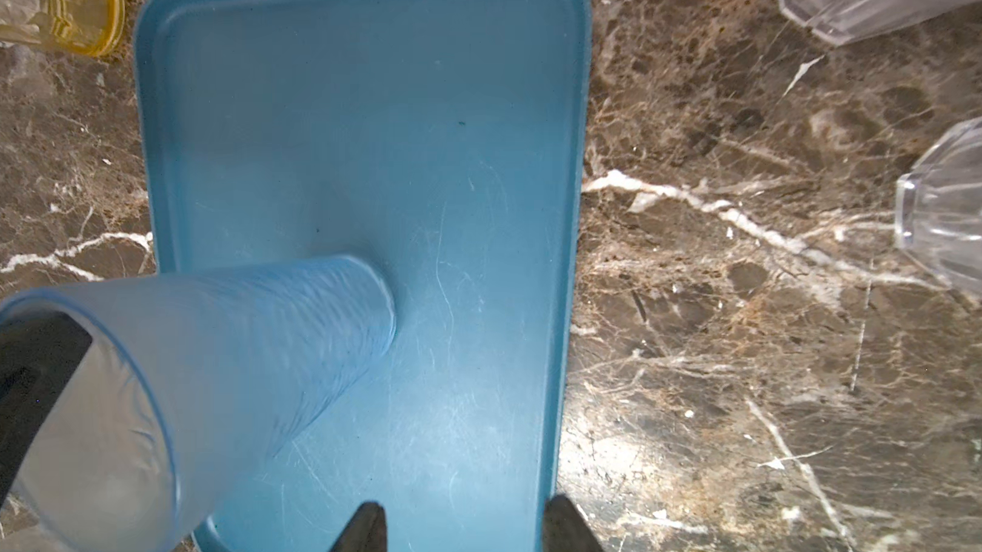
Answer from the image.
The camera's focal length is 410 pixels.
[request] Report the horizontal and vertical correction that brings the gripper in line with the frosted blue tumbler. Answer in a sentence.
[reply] You point straight at the frosted blue tumbler after moving 7 cm to the left and 1 cm up.
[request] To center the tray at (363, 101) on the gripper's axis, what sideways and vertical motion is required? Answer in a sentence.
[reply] It's 5 cm to the left and 7 cm up in the gripper's frame.
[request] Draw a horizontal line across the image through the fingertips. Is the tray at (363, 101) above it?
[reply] Yes.
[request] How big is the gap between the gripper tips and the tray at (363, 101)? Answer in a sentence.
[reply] Right now, the tray is 20 cm from the gripper tips.
